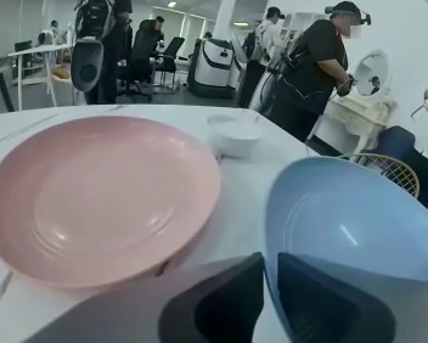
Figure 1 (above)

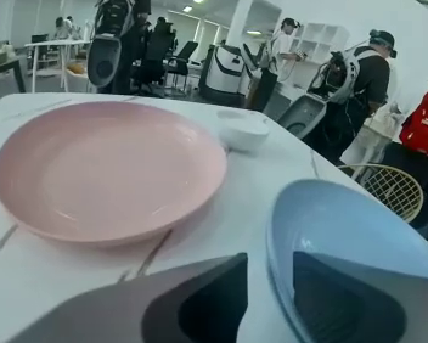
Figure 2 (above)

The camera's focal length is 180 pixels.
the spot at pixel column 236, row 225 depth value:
18.4 centimetres
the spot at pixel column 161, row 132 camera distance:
28.8 centimetres
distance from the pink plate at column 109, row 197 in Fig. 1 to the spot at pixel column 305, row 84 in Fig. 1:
124.6 centimetres
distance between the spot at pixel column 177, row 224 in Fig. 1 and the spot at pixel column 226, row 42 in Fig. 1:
360.4 centimetres
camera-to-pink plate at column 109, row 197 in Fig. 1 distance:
20.4 centimetres
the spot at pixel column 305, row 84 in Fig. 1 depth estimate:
103.2 centimetres
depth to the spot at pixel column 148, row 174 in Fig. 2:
22.3 centimetres
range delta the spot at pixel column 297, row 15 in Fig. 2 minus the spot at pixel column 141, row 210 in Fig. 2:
243.9 centimetres
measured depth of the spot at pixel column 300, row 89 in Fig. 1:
106.1 centimetres
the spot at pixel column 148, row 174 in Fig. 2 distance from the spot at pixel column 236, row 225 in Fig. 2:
11.8 centimetres
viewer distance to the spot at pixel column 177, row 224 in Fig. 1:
15.8 centimetres
